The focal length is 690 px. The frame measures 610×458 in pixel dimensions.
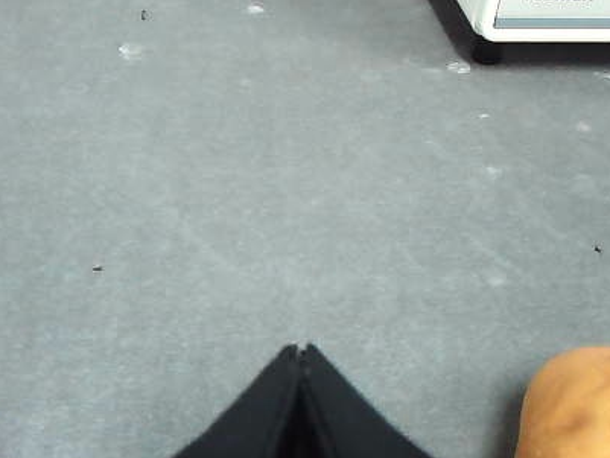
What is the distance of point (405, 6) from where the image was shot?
1.648 ft

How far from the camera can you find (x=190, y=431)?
23.1 cm

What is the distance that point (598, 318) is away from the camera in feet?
0.922

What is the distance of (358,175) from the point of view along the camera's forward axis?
345 millimetres

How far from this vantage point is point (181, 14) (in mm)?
471

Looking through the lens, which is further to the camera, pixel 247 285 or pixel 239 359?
pixel 247 285

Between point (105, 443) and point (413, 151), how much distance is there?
8.48 inches

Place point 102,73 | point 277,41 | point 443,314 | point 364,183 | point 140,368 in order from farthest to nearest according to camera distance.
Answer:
point 277,41 → point 102,73 → point 364,183 → point 443,314 → point 140,368

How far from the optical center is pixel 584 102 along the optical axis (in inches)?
16.20

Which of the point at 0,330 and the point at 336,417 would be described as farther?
the point at 0,330

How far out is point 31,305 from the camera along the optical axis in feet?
0.879

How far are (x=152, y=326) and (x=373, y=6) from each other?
1.069 ft

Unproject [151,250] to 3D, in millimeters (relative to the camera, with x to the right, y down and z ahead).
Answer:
(-66, 9, 295)

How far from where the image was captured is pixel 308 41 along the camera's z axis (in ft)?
1.480

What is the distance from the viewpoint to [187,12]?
0.474 meters

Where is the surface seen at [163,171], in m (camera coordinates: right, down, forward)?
(-0.069, -0.028, 0.337)

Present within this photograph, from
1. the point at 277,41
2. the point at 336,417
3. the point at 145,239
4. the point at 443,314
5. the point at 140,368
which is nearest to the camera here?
the point at 336,417

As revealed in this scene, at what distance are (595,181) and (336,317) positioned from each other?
0.166 m

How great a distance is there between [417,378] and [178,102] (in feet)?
0.701

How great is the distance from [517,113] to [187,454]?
351 mm

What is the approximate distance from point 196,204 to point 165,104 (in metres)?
0.090

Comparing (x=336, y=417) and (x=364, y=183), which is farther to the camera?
(x=364, y=183)

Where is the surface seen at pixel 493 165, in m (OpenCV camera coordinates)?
(0.098, -0.033, 0.359)
